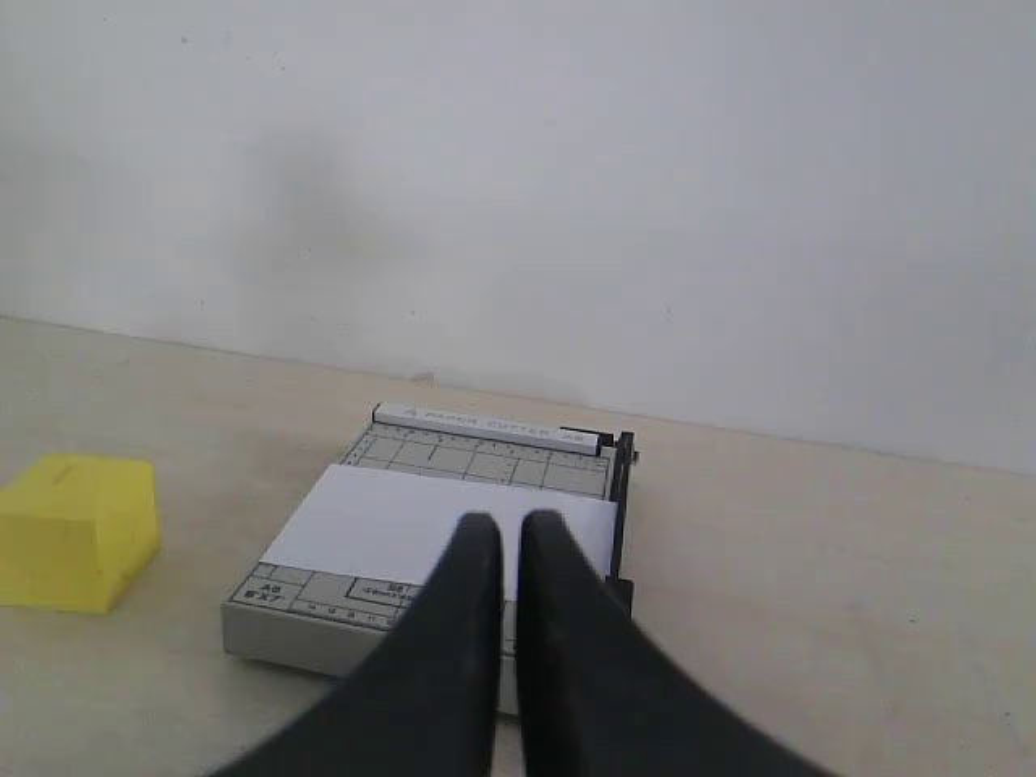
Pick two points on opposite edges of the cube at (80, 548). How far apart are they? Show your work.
Actual size ≈ 8.6 cm
Opposite edges: (80, 455), (80, 612)
Size in pixels = 612 - 455 = 157 px
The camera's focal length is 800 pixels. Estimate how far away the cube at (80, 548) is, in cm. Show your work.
Depth = focal length * actual size / size in pixels = 800 * 8.6 / 157 = 43.8 cm
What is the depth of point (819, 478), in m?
0.62
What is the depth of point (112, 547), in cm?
42.9
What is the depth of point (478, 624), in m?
0.08
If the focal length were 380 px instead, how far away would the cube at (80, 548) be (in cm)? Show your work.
Depth = focal length * actual size / size in pixels = 380 * 8.6 / 157 = 20.8 cm
